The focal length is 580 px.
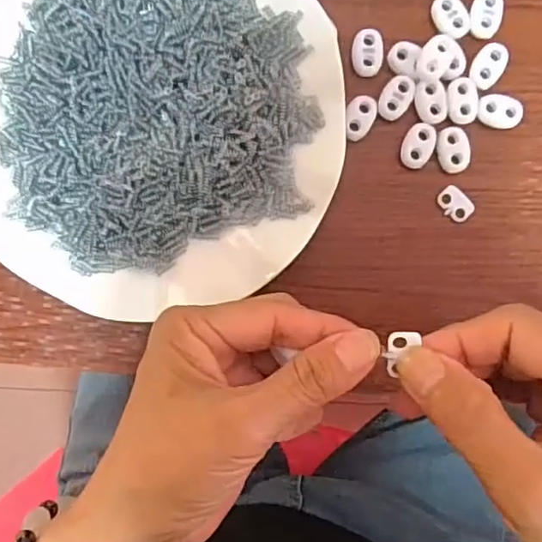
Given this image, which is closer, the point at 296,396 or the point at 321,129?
the point at 296,396

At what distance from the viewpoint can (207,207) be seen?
0.294 metres

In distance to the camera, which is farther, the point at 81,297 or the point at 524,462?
the point at 81,297

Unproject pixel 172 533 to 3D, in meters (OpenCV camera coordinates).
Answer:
(-0.036, 0.095, 0.202)

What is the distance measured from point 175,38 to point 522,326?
20.5 cm

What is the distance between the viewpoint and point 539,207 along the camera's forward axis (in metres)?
0.310

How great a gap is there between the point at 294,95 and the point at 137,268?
11.4cm

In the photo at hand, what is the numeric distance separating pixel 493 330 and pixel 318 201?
11.2 cm

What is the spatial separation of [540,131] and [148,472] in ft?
0.838

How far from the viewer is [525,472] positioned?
0.182m

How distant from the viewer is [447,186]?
1.007 ft

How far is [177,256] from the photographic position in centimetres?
29.3

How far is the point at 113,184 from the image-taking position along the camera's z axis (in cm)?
29.1

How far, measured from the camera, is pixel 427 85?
30.5cm

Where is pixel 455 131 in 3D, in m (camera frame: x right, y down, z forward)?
(0.093, -0.069, 0.305)

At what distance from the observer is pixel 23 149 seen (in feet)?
0.952

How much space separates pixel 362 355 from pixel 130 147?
0.159 metres

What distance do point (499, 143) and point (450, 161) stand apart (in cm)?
2.8

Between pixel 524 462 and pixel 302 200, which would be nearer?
pixel 524 462

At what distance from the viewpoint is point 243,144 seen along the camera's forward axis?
0.289m

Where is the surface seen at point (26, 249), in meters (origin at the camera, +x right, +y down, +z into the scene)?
(-0.120, -0.010, 0.284)
